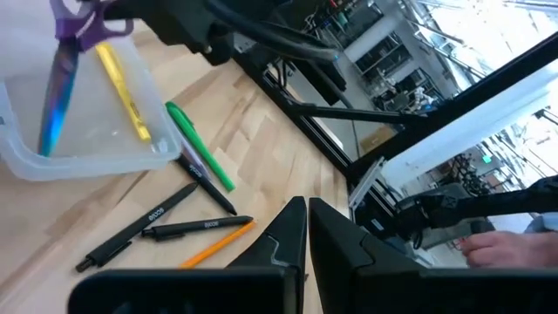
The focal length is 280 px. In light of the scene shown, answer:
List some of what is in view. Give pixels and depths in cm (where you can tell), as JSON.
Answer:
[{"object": "iridescent blades", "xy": [54, 104]}, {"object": "yellow highlighter", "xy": [121, 92], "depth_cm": 31.4}, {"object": "green marker", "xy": [200, 143], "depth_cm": 36.4}, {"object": "orange pencil", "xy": [218, 249], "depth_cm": 29.4}]

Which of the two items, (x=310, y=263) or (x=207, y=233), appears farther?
(x=310, y=263)

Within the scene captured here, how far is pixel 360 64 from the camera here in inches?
186.01

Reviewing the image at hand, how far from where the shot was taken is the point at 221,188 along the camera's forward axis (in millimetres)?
357

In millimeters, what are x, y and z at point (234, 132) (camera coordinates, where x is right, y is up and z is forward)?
(-75, 45, 457)

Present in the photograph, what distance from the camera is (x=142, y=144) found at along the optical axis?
299 millimetres

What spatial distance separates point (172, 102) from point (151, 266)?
216mm

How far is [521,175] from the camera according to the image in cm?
411.9

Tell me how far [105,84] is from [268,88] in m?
0.38

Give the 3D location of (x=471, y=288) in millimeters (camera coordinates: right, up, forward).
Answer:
(23, -16, 34)

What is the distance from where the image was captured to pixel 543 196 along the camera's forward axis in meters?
0.56

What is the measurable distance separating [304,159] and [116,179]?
16.09 inches

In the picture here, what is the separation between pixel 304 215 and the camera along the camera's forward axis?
0.285ft

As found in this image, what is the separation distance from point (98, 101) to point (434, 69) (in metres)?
4.96

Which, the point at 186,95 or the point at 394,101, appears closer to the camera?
the point at 186,95

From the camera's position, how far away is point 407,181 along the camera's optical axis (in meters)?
4.34

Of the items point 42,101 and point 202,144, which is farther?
point 202,144

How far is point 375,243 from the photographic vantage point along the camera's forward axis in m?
0.07
